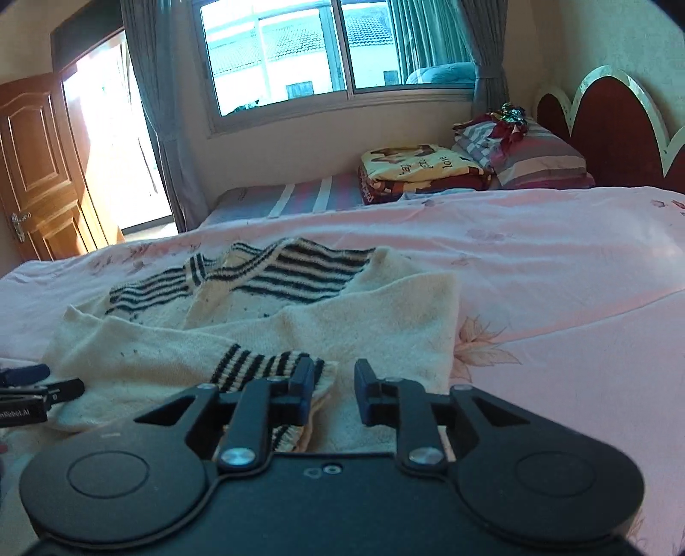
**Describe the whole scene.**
A cream sweater with dark stripes lies folded on a pink bedspread in a bedroom, with a black gripper in the foreground. Behind it are a striped bed surface with folded bedding and a pillow, and a window with curtains. A wooden door stands open on the left, and part of a dark red headboard with a pale scalloped edge is on the right.

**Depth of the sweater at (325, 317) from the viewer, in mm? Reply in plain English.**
Roughly 245 mm from the viewpoint.

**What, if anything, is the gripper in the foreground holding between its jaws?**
The gripper's jaws are open and aren't holding anything.

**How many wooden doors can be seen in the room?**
One door

